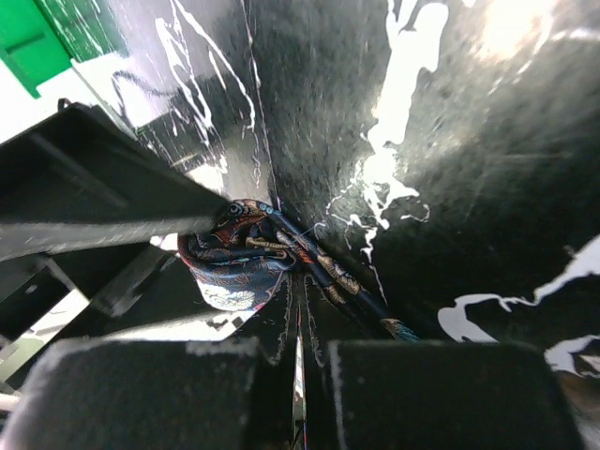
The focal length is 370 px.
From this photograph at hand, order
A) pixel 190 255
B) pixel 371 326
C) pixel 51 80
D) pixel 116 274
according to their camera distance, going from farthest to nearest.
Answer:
1. pixel 51 80
2. pixel 116 274
3. pixel 190 255
4. pixel 371 326

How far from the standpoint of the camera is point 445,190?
62 millimetres

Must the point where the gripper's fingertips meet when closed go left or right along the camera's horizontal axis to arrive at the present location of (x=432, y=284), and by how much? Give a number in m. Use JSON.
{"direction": "right", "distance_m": 0.031}

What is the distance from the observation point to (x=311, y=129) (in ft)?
0.280

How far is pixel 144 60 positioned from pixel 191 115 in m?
0.038

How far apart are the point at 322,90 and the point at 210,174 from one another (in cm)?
14.2

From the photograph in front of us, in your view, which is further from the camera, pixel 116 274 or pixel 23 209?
pixel 116 274

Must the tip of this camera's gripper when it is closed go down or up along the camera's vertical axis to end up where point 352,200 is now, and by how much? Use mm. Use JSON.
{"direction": "up", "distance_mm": 26}

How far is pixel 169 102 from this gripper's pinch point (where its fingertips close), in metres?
0.109

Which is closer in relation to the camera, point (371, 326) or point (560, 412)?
point (560, 412)

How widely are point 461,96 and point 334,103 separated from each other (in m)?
0.029

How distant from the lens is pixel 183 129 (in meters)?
0.191

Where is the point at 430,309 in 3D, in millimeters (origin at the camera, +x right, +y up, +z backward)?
(32, -20, -92)

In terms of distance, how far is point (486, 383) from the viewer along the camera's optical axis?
0.032m

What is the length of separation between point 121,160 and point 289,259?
0.081 meters

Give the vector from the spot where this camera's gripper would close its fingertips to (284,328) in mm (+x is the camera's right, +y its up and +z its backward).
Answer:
(-3, -4, 62)

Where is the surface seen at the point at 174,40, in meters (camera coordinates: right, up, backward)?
(-0.043, 0.063, -0.122)

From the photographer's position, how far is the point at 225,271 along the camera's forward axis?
13.7 cm

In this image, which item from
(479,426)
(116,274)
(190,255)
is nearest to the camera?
(479,426)

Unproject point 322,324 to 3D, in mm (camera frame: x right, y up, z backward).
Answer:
(5, -23, -89)

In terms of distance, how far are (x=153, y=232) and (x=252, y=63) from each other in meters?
0.077

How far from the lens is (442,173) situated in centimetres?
6.0

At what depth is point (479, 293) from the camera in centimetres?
7.2

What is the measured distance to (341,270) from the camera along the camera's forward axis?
0.124 meters

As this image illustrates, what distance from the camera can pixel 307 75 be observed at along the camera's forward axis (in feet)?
0.242

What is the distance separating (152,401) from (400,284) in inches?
3.00

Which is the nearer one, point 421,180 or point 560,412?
point 560,412
